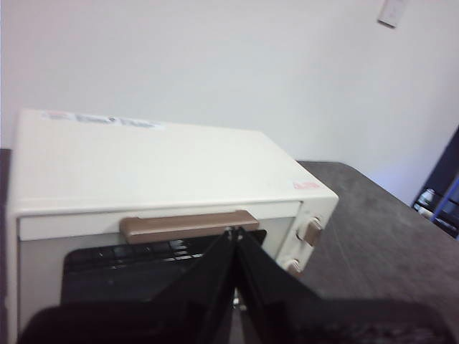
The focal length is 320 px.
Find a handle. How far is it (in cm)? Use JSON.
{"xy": [188, 226], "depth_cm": 29.3}
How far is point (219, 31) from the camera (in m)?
0.721
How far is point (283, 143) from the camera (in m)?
0.991
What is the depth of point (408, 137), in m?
1.245
